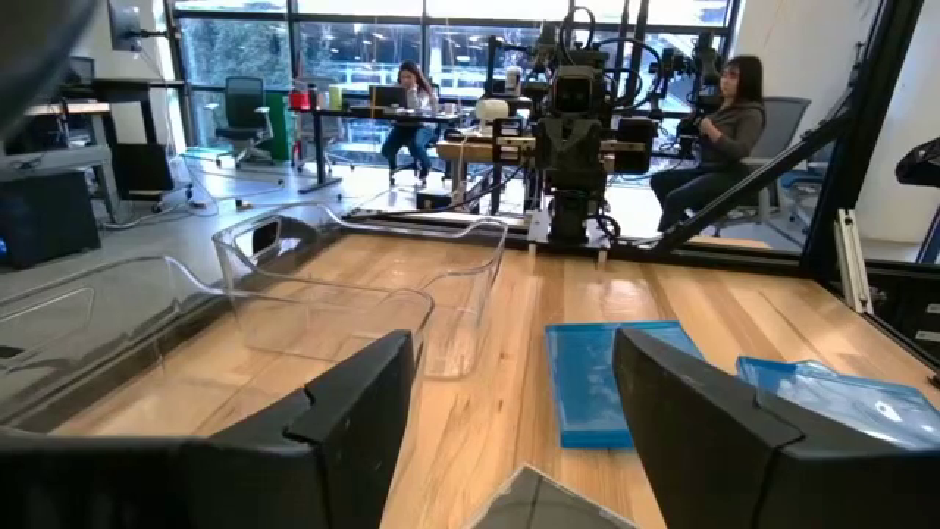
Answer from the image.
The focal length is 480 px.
Move the jaws to point at the blue case at (592, 423): how far each way?
=> right 0.078 m, then down 0.173 m
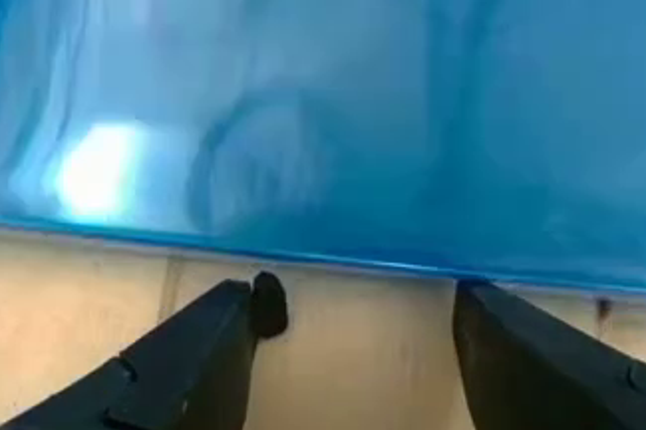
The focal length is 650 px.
Move the jaws to point at the blue case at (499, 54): how far each way?
=> right 0.029 m, then up 0.039 m
